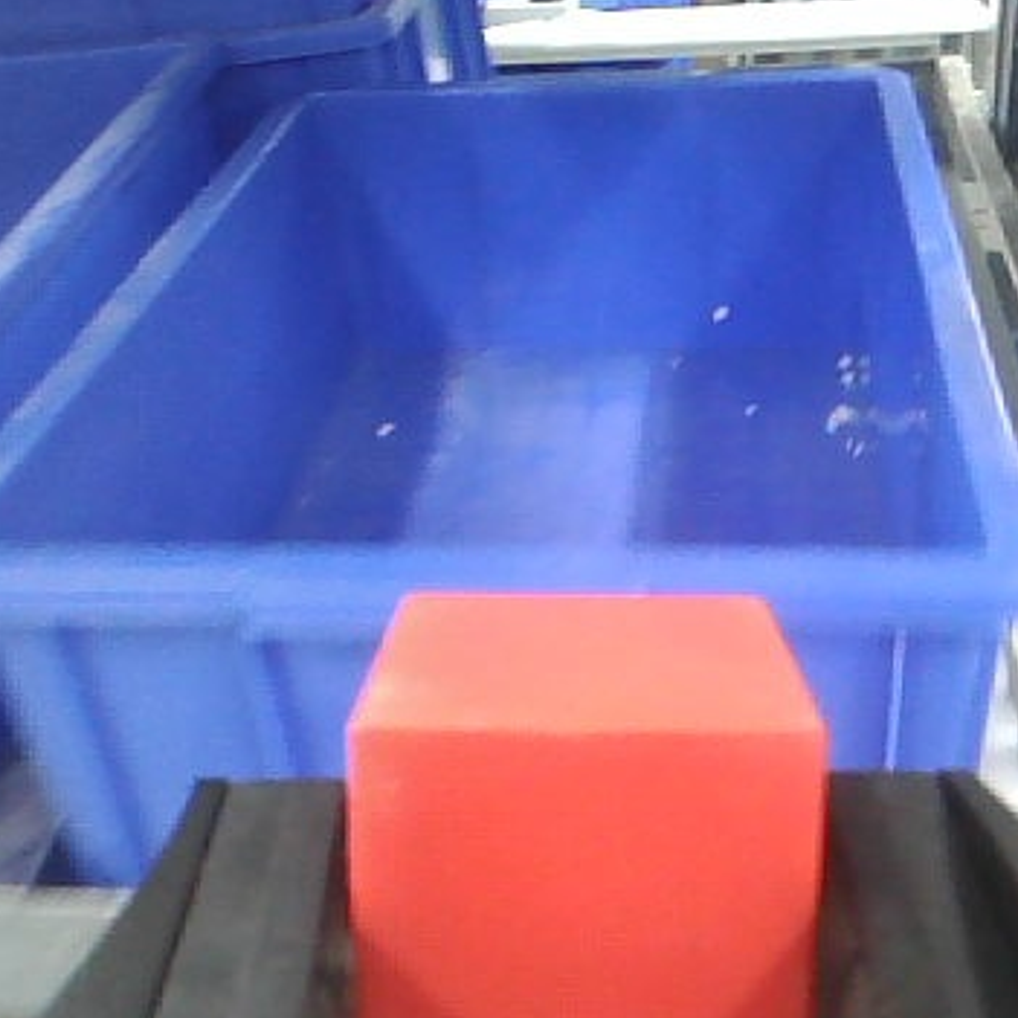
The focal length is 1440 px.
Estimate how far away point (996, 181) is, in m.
1.09
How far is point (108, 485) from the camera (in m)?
0.58
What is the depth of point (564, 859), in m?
0.10
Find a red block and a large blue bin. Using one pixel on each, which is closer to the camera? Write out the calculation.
Red block: at (590, 772), depth ≈ 10.0 cm
Large blue bin: at (584, 332), depth ≈ 90.8 cm
Depths: 10.0 < 90.8
Closer to the camera: red block
